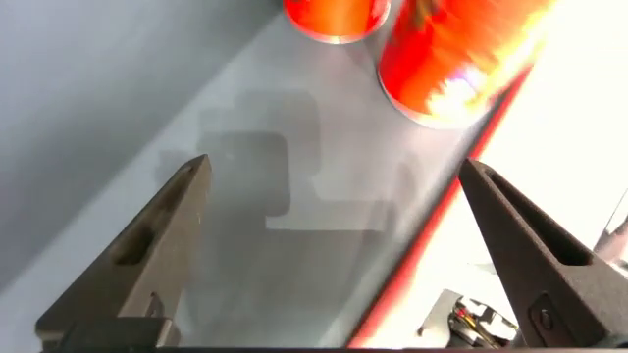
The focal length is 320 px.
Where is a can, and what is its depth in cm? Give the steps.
Pixel: (335, 21)
Endpoints: (291, 22), (384, 22)
Size in the image = 384 - 291 = 93 px
True size ≈ 5.7 cm
Depth = focal length * true size / size in the image = 320 * 5.7 / 93 = 19.6 cm
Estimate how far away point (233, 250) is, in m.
0.159
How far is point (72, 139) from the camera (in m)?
0.177
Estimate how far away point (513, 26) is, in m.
0.115
